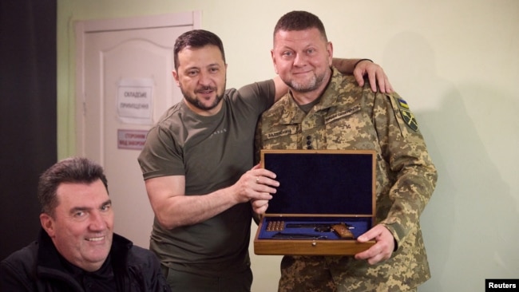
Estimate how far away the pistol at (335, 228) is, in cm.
213.7
